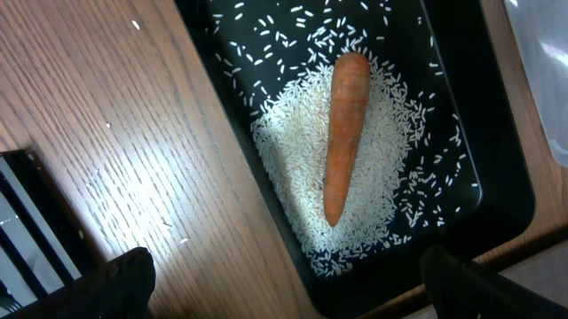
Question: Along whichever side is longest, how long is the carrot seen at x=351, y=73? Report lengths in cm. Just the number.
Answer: 12.0

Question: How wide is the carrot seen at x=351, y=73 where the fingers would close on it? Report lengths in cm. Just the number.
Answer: 2.2

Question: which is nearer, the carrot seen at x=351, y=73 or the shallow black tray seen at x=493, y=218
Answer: carrot

